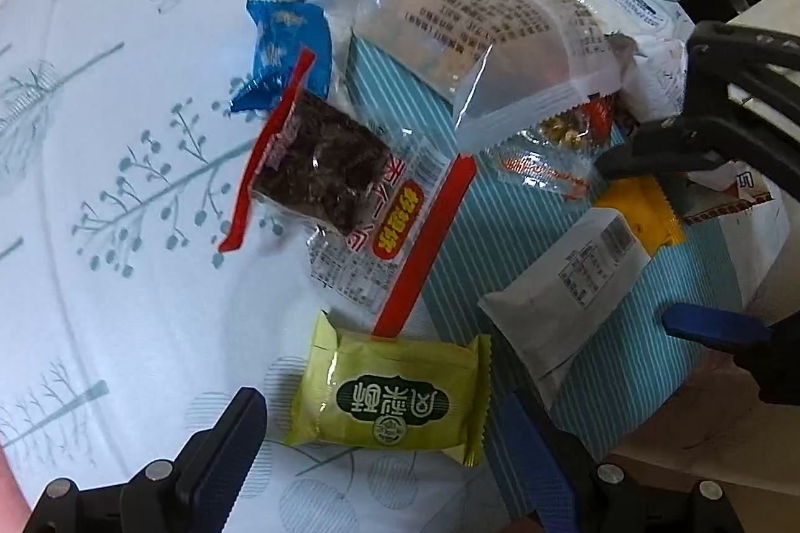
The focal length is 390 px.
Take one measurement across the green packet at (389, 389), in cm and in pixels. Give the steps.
Real span ≈ 7.1 cm
Endpoints: (302, 378), (488, 403)
Apparent span = √((488 − 302)² + (403 − 378)²) = 188 px
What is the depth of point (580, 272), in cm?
14.3
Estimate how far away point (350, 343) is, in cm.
13.4
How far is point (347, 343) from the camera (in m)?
0.134
